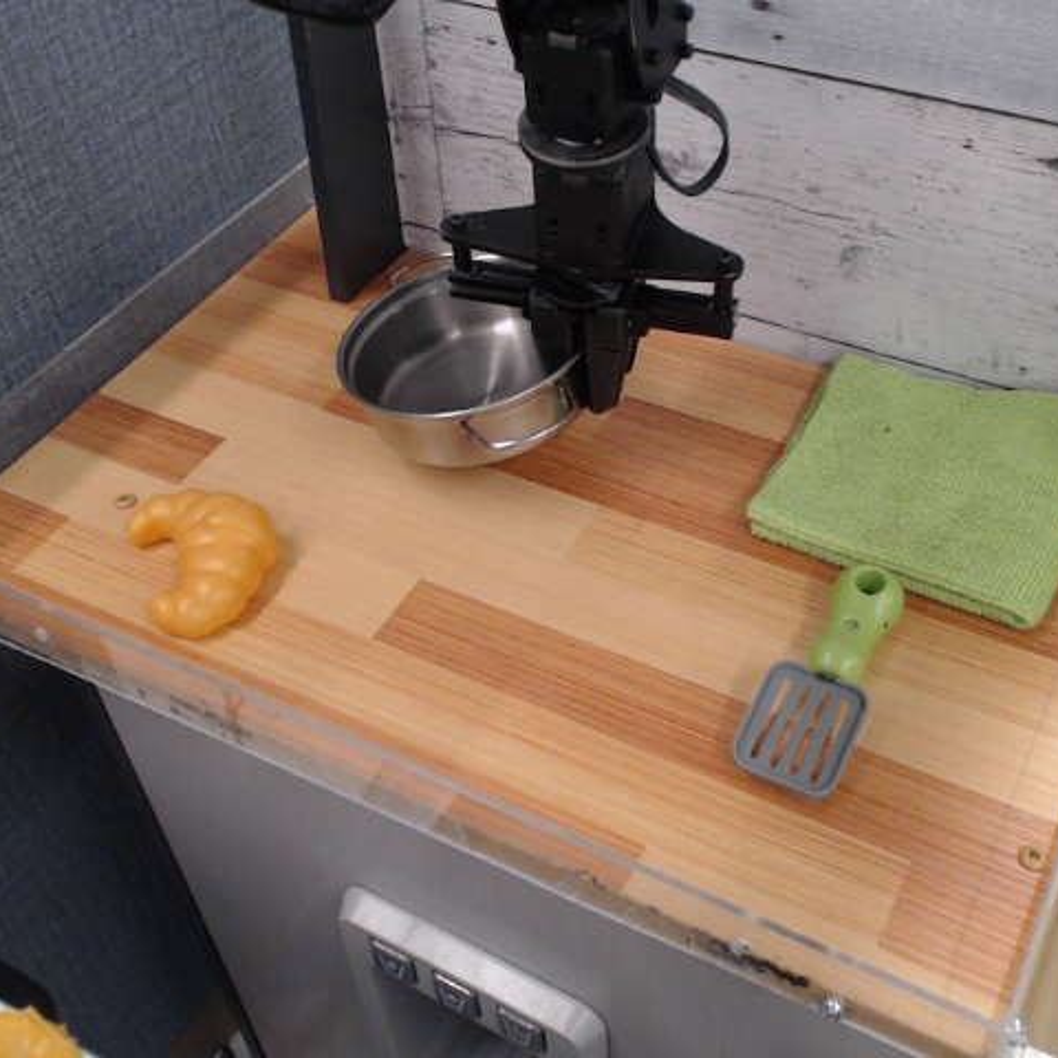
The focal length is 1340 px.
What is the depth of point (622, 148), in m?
0.399
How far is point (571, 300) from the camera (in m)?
0.457
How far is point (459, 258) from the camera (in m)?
0.459
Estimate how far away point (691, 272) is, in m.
0.431
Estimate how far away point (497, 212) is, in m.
0.454
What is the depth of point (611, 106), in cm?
38.7
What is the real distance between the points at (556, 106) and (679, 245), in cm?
6.8
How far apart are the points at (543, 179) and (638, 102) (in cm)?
3.8
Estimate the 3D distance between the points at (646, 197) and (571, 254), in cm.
3.8
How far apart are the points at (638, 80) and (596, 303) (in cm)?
8.9
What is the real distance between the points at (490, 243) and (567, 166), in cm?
5.5
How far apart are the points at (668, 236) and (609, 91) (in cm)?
6.9
